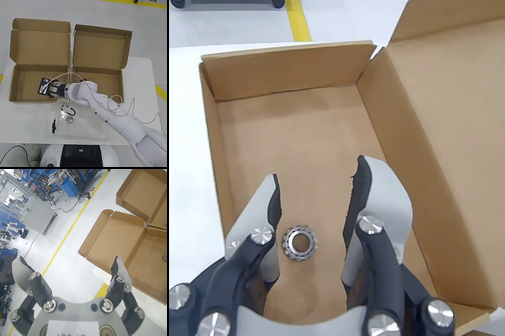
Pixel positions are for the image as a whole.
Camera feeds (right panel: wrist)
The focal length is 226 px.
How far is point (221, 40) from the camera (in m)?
1.067
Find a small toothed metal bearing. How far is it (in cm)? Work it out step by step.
Location: (299, 243)
Opposite edges: (297, 225), (300, 261)
Size in pixels = √((300 − 297)² + (261 − 225)²) = 36 px
Actual size ≈ 3.5 cm
Depth = focal length × actual size ÷ size in pixels = 226 × 3.5 ÷ 36 = 22.0 cm
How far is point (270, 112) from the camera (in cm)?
29.1
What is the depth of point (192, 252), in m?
0.231
